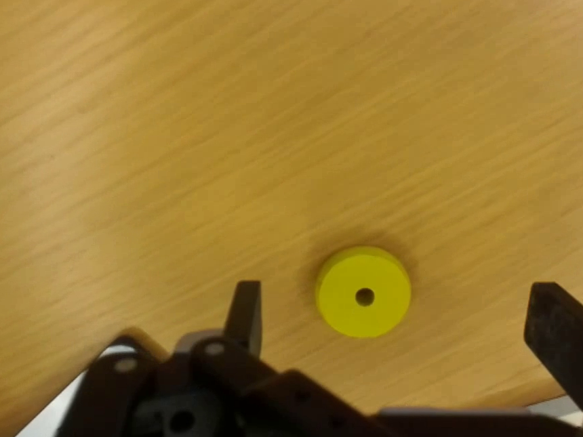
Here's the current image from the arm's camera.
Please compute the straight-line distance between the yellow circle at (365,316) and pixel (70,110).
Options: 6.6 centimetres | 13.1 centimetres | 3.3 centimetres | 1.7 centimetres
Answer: 13.1 centimetres
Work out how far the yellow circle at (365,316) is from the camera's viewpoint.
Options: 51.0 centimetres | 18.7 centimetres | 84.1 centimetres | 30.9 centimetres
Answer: 18.7 centimetres
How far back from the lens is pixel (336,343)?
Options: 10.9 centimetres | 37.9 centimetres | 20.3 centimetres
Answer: 20.3 centimetres
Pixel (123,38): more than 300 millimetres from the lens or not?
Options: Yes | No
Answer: No
